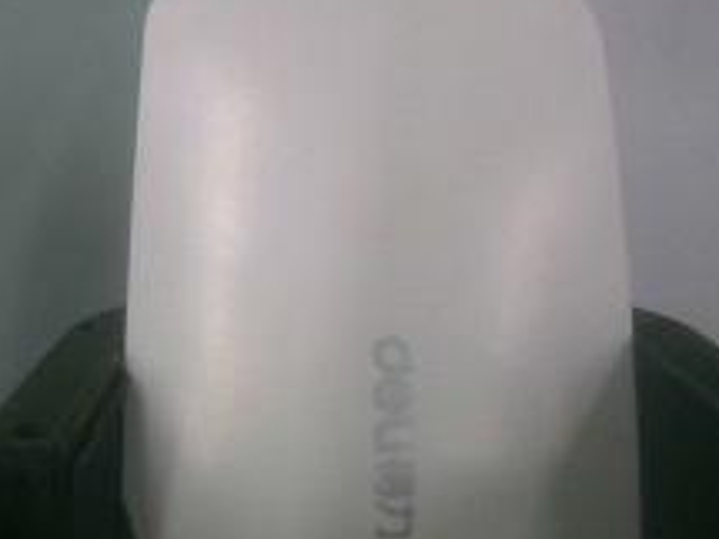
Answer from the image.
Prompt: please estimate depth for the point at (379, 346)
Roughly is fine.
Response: It's about 0.08 metres away.

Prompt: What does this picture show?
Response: A blurry close-up shows a pale, smooth object with rounded corners and grey lettering, with dark gripper parts on either side of it.

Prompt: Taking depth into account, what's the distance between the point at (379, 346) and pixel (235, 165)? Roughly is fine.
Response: roughly 0.03 metres

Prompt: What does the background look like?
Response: It is a plain, blurry grey background.

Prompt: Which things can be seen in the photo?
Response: A pale object with printed lettering and two dark gripper fingers.

